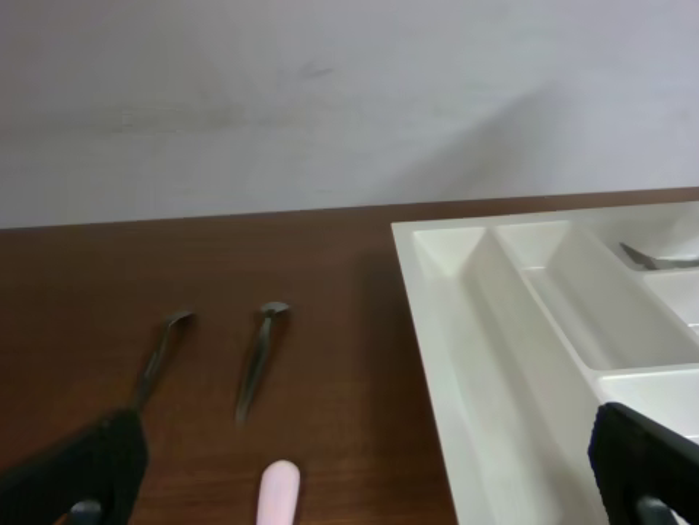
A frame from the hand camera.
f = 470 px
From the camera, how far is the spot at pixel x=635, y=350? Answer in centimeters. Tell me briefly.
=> Along the camera's viewing axis, the spot at pixel x=635, y=350 is 34.7 centimeters out.
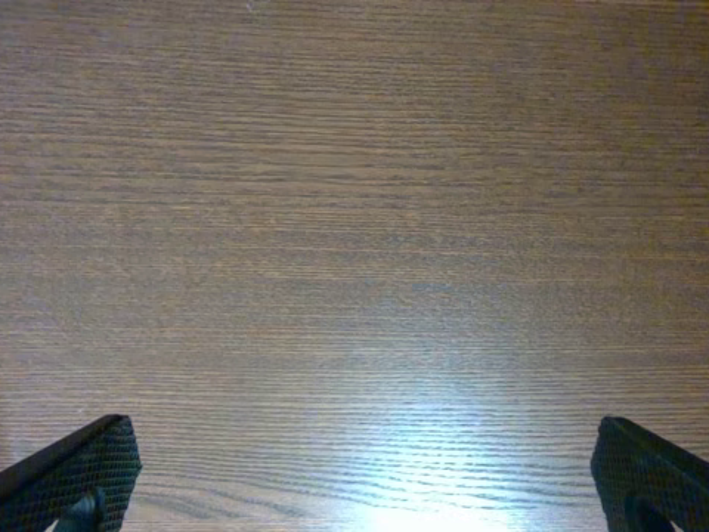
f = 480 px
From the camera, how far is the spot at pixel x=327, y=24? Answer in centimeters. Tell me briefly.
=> Along the camera's viewing axis, the spot at pixel x=327, y=24 is 23.0 centimeters out.
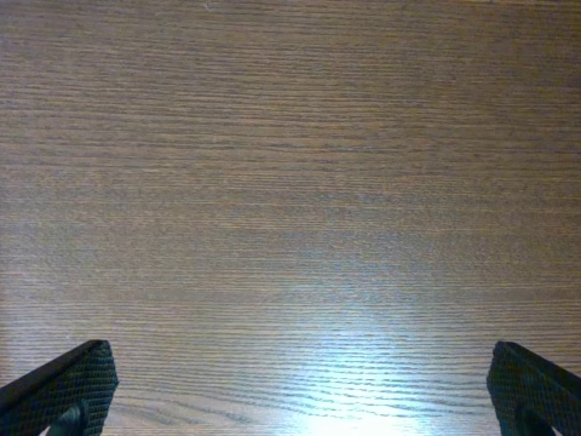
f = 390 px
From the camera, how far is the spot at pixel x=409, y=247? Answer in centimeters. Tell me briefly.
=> Along the camera's viewing axis, the spot at pixel x=409, y=247 is 25.5 centimeters out.
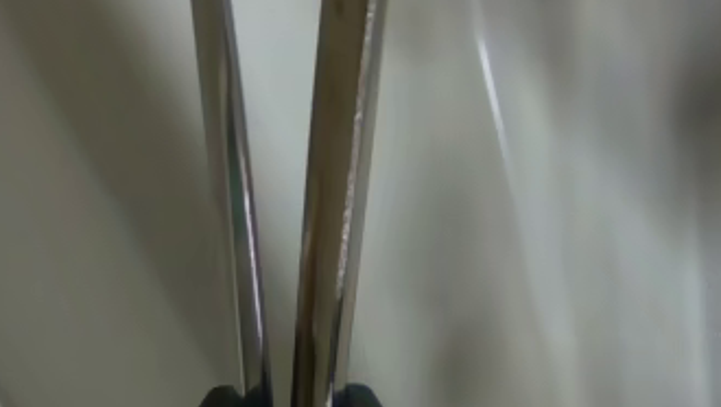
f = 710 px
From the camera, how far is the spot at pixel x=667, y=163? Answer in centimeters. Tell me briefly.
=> Along the camera's viewing axis, the spot at pixel x=667, y=163 is 14.4 centimeters out.
